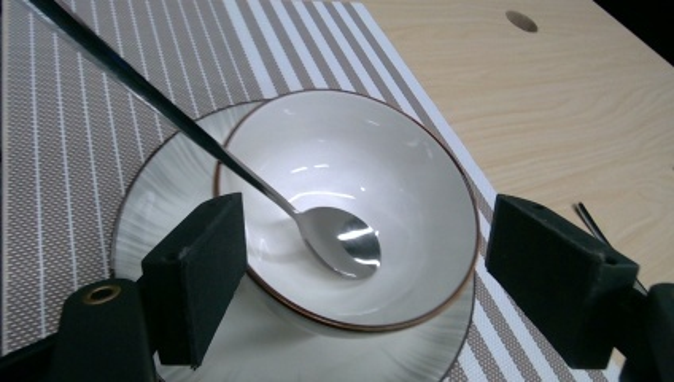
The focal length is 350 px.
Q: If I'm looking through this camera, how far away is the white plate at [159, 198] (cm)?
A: 17.0 cm or so.
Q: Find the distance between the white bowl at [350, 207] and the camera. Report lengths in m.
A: Close to 0.196 m.
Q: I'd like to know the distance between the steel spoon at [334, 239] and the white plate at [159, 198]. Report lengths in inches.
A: Looks like 3.6 in.
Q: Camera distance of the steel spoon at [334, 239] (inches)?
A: The depth is 7.3 in.
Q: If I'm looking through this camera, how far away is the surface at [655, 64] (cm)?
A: I'd estimate 51.5 cm.
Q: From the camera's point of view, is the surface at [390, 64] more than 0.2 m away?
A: yep
